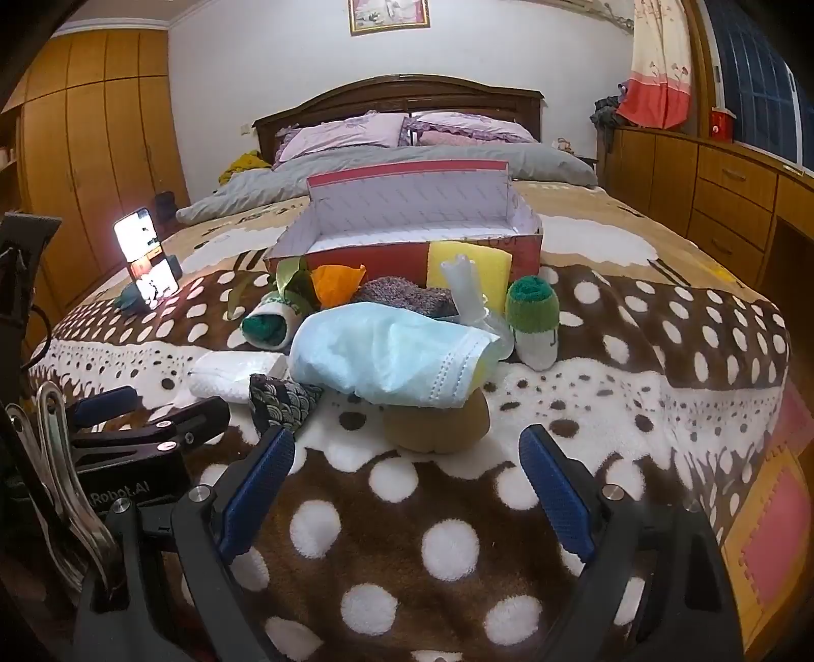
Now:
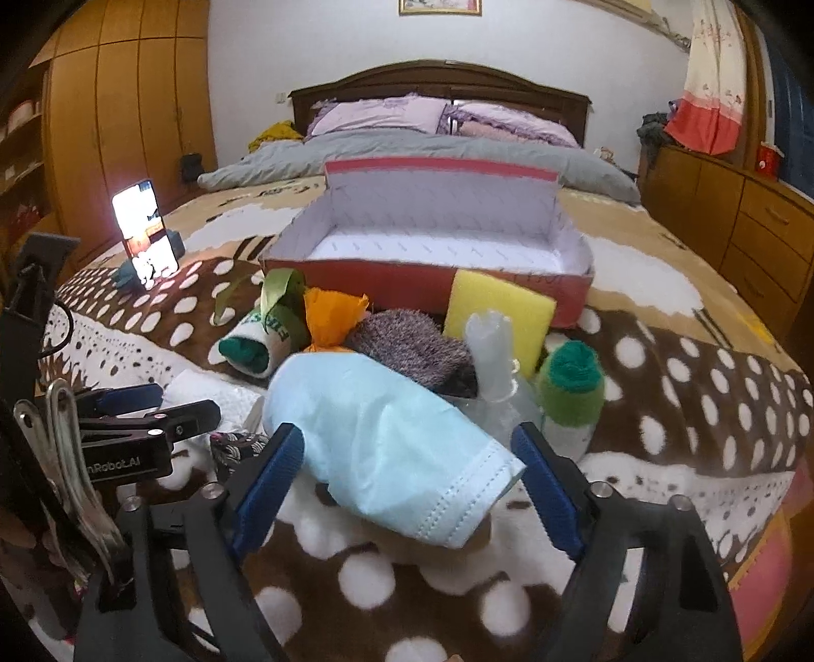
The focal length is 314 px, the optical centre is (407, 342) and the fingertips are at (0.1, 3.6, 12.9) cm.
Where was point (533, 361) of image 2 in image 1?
[500, 300]
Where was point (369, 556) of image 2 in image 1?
[393, 460]
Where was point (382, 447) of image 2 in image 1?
[394, 348]
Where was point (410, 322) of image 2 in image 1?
[399, 284]
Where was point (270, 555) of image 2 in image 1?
[305, 477]
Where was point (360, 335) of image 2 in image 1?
[361, 297]
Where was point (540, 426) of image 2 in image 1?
[515, 342]
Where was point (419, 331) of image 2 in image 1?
[407, 289]
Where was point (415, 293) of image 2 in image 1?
[400, 265]
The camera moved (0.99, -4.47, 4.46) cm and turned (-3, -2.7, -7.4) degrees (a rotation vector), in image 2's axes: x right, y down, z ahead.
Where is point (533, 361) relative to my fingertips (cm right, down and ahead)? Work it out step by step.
Same point in image 1: (500, 300)
Lens distortion: small
With the camera's turn undone = (500, 300) rotated by (3, 2.7, 7.4) degrees = (523, 296)
Parallax in y = 296 - 361 = -65 px
Pixels from centre = 296 - 342 = -46 px
Depth = (focal length * move down - pixels from centre * move ahead) / parallax = (314 * (-4.47) - (-46) * 4.46) / (-65) = (-1403.58 - (-205.16)) / (-65) = -1198.42 / (-65) = 18.4 cm
Right of the camera: about 7.9 cm
Down from the camera: about 1.2 cm
Offset = (right, down, depth) - fingertips = (7.9, 1.2, 18.4) - (0.1, 3.6, 12.9) = (7.8, -2.4, 5.5) cm
Between the fingers? no
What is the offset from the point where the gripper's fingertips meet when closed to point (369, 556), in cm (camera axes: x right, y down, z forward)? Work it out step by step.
Same point in image 1: (393, 460)
Lens distortion: too large to triangulate
Estimated depth: about 12.1 cm
Right of the camera: about -1.8 cm
Down from the camera: about 10.0 cm
Offset = (right, down, depth) - fingertips = (-1.8, 10.0, 12.1) - (0.1, 3.6, 12.9) = (-1.9, 6.4, -0.8) cm
Between the fingers? no
